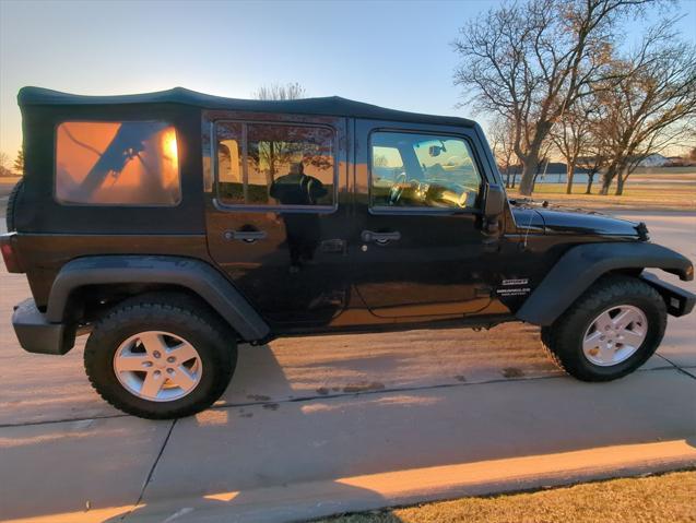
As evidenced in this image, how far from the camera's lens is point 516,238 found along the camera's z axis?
108 inches

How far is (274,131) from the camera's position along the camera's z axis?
238 cm

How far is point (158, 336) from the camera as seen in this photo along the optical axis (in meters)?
2.45

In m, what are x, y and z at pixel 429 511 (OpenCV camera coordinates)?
(0.38, 1.16, 1.79)

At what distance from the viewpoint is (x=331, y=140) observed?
2443 millimetres

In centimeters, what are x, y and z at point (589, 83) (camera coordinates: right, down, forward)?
(1428, -1053, 2297)

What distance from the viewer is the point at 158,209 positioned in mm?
2303

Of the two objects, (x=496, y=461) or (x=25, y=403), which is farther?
(x=25, y=403)

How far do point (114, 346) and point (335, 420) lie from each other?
4.74 feet

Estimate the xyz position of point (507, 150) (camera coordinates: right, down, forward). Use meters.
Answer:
(18.87, -13.19, 45.97)

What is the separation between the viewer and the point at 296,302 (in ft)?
8.59

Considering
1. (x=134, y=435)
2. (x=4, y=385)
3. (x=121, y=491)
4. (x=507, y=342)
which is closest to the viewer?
(x=121, y=491)

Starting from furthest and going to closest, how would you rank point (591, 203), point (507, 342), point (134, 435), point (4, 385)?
point (591, 203) → point (507, 342) → point (4, 385) → point (134, 435)

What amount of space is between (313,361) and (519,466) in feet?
5.51

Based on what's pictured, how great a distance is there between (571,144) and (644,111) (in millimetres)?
8523

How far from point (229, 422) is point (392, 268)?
1459 millimetres

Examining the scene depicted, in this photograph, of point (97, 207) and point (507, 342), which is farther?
point (507, 342)

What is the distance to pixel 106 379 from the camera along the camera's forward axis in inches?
95.0

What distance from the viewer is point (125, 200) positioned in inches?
90.0

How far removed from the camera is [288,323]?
2682 mm

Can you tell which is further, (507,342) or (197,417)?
(507,342)

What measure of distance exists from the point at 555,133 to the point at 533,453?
36972 mm

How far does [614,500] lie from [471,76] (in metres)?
27.6
